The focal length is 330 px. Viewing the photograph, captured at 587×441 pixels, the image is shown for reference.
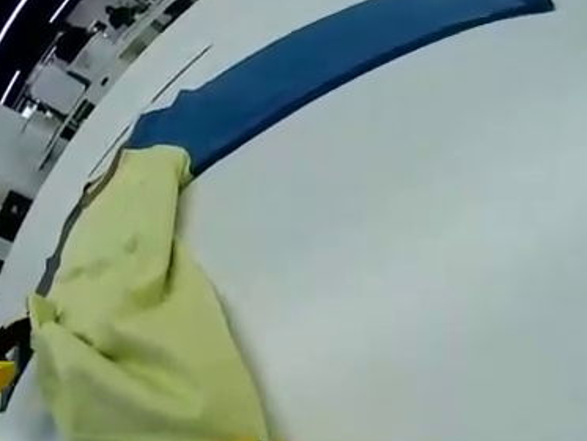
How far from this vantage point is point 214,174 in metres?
0.225

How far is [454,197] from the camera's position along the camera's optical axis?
0.391ft

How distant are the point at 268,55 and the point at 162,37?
2.355 ft

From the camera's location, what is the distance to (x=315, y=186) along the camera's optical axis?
0.534 feet

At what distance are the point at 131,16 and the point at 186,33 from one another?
5058 mm

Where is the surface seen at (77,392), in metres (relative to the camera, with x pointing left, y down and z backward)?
(0.137, 0.105, -0.157)

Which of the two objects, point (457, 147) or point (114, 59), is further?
point (114, 59)

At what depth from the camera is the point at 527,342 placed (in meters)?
0.080

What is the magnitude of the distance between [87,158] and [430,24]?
0.644m

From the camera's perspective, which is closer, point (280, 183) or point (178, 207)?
point (280, 183)

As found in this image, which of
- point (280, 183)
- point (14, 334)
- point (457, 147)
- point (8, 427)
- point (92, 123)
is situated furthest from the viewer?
point (92, 123)

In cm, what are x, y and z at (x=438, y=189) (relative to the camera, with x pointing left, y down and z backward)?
(-5.8, -1.4, -12.5)

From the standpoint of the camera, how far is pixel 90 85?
6.171 ft

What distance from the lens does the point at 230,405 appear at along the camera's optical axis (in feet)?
0.391

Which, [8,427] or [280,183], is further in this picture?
[8,427]

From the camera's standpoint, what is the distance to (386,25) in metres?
0.201

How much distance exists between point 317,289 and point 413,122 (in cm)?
9.2

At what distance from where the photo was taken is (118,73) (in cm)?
190.5

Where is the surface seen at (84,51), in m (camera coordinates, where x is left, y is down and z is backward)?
(1.358, -1.257, -1.737)

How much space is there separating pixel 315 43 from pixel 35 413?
0.489m

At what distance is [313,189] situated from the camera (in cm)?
16.3

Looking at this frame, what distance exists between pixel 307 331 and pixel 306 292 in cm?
1.7

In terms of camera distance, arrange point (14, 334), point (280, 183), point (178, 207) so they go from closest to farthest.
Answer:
point (280, 183)
point (178, 207)
point (14, 334)
